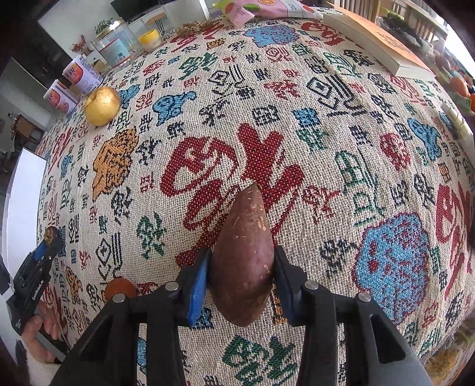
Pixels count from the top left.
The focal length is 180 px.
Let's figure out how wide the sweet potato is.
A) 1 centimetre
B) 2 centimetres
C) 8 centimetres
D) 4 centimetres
D
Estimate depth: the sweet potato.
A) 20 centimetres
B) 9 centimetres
B
